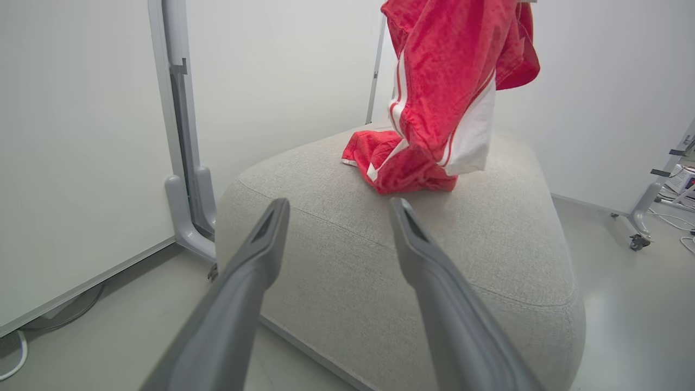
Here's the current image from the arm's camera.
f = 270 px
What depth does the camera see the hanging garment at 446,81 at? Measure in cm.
23.6 cm or so.
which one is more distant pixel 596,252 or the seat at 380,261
My answer is pixel 596,252.
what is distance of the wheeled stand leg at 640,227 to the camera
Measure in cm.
Roughly 105.8 cm.
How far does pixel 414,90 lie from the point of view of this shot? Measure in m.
Maybe 0.247 m.
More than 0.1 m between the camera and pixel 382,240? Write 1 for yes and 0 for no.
1
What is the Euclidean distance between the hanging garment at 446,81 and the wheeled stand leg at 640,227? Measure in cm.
Estimated: 144.2 cm.
